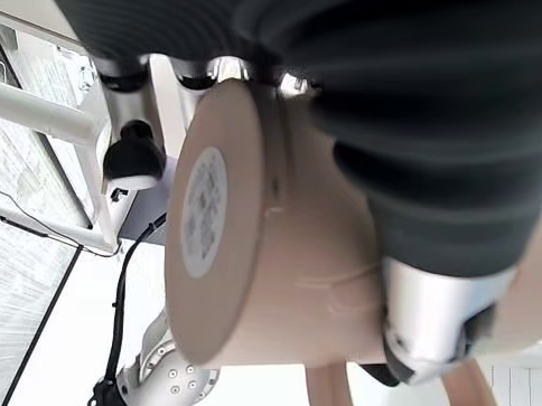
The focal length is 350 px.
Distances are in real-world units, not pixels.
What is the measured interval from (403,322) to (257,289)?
34mm

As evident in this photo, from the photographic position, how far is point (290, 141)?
78 millimetres

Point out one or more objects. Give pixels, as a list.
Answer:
- mug (278, 256)

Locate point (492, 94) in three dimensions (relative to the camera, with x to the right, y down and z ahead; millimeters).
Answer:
(30, -15, 48)

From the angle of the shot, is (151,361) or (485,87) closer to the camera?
(485,87)

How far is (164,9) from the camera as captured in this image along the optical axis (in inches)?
2.78

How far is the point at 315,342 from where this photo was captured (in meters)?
0.088

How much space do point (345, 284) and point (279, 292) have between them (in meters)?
0.015

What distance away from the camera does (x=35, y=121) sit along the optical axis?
1.798 feet

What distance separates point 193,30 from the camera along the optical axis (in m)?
0.077

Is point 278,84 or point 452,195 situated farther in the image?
point 278,84

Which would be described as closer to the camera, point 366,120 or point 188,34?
point 366,120

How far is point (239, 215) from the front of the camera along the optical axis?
0.083 metres

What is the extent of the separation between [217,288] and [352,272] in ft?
0.109

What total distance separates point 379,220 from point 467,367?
0.285 feet

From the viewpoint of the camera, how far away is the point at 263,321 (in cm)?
7.8

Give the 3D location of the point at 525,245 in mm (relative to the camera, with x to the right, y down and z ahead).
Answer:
(48, 8, 68)

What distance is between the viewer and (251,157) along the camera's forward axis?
79 millimetres
